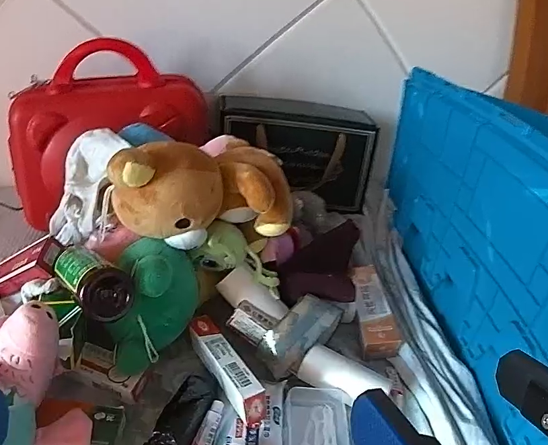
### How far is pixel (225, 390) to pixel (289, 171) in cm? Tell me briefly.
Around 41.4cm, point to point.

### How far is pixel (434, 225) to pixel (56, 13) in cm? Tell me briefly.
Around 65.1cm, point to point.

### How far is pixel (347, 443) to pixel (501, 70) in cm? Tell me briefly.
Around 89.9cm, point to point.

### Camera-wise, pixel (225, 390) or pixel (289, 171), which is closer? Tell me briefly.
Pixel (225, 390).

